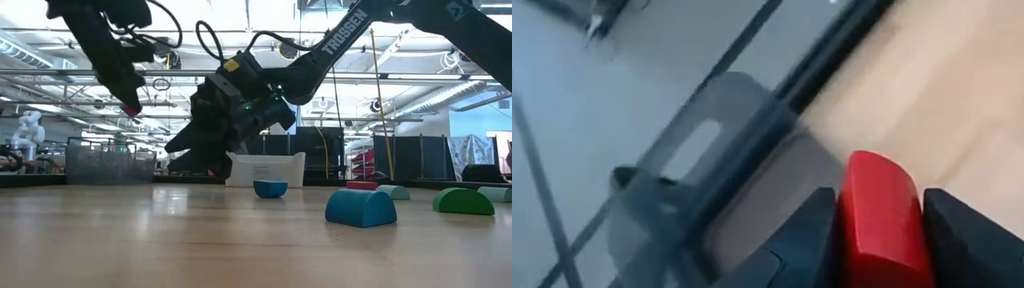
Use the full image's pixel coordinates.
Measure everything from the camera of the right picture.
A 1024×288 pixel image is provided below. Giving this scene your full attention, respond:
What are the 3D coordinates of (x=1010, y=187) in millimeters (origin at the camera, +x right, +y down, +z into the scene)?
(133, 24, 234)

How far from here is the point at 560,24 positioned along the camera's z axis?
266.5 cm

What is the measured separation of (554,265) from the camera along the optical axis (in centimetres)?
195.8

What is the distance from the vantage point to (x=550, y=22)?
2741 mm

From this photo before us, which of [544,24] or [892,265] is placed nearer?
[892,265]

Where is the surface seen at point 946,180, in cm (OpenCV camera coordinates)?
(10.5, 2.2, 25.8)

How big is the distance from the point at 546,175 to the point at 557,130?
0.227 metres

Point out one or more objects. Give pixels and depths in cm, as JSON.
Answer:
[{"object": "red half-round block", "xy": [882, 249], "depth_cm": 8.1}]

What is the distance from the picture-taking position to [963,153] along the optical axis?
0.256m

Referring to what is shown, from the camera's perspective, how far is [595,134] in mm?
2103

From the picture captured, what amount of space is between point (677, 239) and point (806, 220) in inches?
10.82

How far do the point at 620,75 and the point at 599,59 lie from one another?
239 millimetres

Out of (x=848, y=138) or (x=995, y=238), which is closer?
(x=995, y=238)

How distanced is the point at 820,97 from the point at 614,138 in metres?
1.804

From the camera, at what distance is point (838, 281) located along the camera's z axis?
0.086m

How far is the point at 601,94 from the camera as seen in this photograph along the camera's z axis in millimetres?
2185

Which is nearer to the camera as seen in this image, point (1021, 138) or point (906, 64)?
point (1021, 138)

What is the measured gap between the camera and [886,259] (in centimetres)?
8.0
